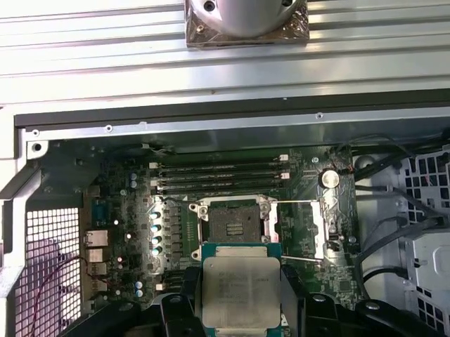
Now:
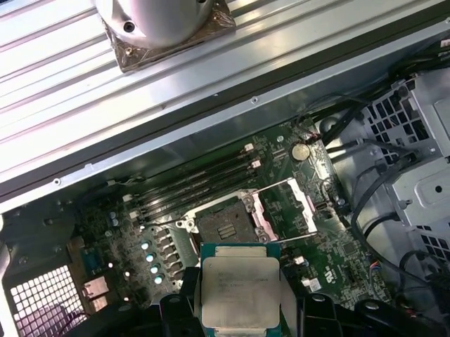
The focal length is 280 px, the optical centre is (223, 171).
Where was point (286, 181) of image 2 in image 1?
[309, 202]
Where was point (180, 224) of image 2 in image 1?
[193, 207]
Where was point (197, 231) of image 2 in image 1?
[207, 219]
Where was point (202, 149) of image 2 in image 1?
[239, 144]
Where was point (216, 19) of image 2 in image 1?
[293, 26]
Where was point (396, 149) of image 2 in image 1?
[424, 209]
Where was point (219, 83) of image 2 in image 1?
[274, 87]
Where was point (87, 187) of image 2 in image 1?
[123, 143]
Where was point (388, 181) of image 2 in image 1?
[409, 236]
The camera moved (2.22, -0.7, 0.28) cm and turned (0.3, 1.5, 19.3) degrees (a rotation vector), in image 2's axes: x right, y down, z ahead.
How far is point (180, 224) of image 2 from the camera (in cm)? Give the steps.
Match in image 1: (193, 207)
Lens distortion: small
Corrected for the turn = (193, 207) rotated by (-0.3, -1.5, -19.3) degrees = (200, 218)
Parallax in x = 200 - 180 = 20 px
Pixels from centre = 200 - 223 = -23 px
Depth = (focal length · move right - pixels from centre · move ahead) / parallax = (280 · 2.22 - (-23) · 0.28) / 20 = (621.6 - (-6.44)) / 20 = 628.04 / 20 = 31.4 cm
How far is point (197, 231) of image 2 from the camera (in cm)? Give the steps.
Match in image 1: (207, 219)
Lens distortion: small
Corrected for the turn = (207, 219) rotated by (-0.3, -1.5, -19.3) degrees = (217, 224)
Parallax in x = 217 - 197 = 20 px
Pixels from centre = 217 - 223 = -6 px
Depth = (focal length · move right - pixels from centre · move ahead) / parallax = (280 · 2.22 - (-6) · 0.28) / 20 = (621.6 - (-1.68)) / 20 = 623.28 / 20 = 31.2 cm
